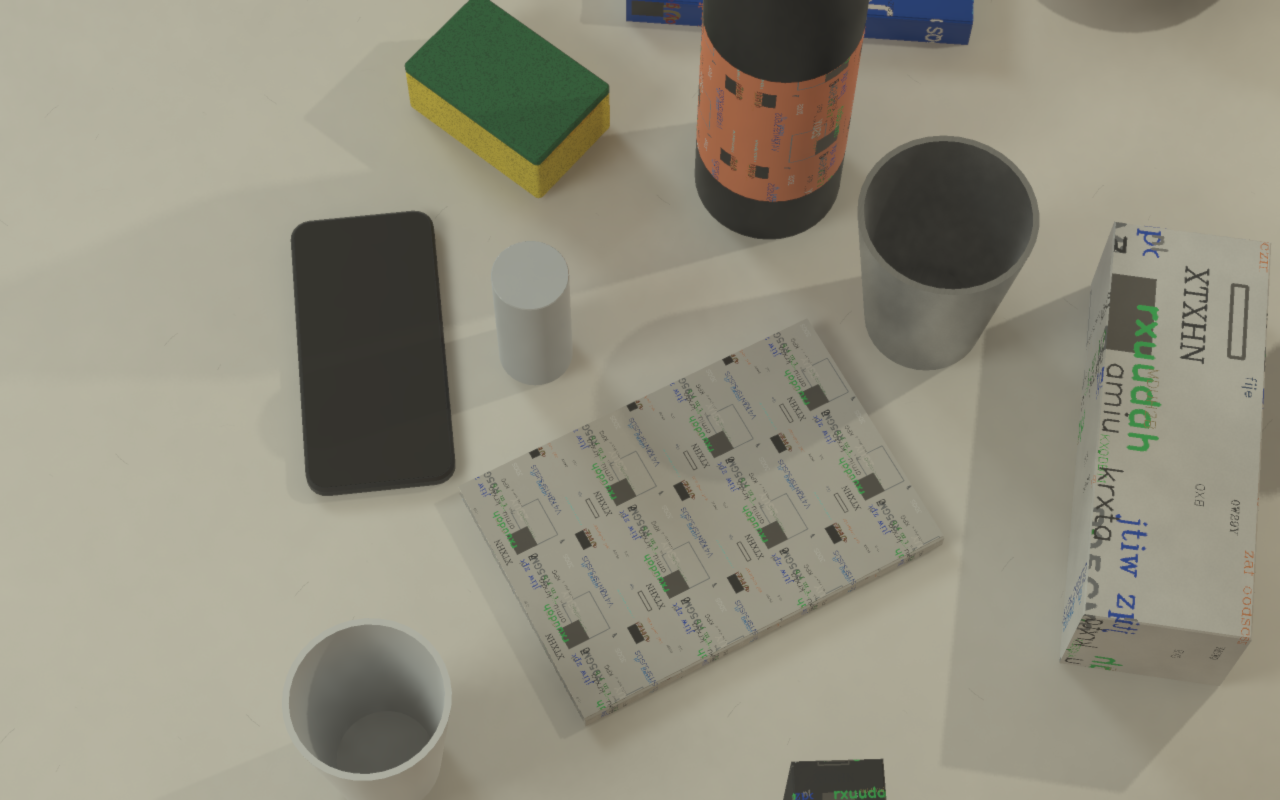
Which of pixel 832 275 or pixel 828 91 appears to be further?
pixel 832 275

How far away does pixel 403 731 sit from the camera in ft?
3.757

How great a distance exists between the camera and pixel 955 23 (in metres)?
1.293

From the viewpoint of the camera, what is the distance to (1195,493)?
1129 mm

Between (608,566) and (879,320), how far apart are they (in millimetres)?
179

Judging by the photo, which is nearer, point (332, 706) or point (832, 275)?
point (332, 706)

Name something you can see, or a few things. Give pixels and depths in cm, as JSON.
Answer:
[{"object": "book", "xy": [698, 519], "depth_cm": 118.5}, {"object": "cup", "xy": [943, 242], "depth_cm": 122.9}]

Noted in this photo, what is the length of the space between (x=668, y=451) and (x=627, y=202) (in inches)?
5.77

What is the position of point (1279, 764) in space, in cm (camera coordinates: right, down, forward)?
(29.9, 17.0, 114.5)

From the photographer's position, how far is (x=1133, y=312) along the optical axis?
1.168m

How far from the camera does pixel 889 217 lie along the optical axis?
1.200m

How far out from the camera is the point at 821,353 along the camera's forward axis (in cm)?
122.2

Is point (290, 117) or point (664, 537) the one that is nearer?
point (664, 537)

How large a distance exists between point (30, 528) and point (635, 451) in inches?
11.67

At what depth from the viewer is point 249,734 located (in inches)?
45.21

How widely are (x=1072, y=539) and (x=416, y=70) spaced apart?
40.6 cm

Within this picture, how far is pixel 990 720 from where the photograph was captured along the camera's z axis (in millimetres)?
1153

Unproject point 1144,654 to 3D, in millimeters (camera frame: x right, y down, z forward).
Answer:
(234, 118, 1137)
